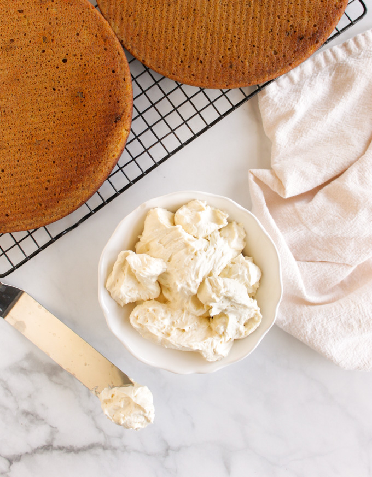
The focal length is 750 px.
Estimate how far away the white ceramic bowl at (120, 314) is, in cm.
57.6
